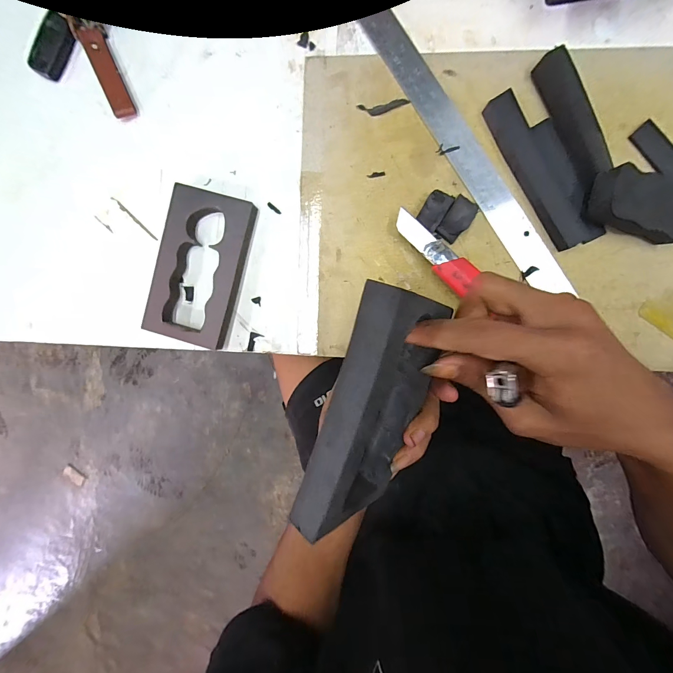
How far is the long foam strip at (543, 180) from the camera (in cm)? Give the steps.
Edge pixels: (502, 92), (584, 244)
True size ≈ 15.3 cm
Apparent size = √((584 - 502)² + (244 - 92)²) = 173 px
Focal length ≈ 330 px
Distance = focal length × true size / apparent size = 330 × 15.3 / 173 = 29.2 cm
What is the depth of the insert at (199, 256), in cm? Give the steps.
Edge pixels: (217, 193), (183, 341)
True size ≈ 14.8 cm
Apparent size = √((217 - 183)² + (341 - 193)²) = 152 px
Distance = focal length × true size / apparent size = 330 × 14.8 / 152 = 32.1 cm
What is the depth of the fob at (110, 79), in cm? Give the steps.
Edge pixels: (87, 27), (131, 119)
True size ≈ 9.8 cm
Apparent size = √((131 - 87)² + (119 - 27)²) = 102 px
Distance = focal length × true size / apparent size = 330 × 9.8 / 102 = 31.7 cm
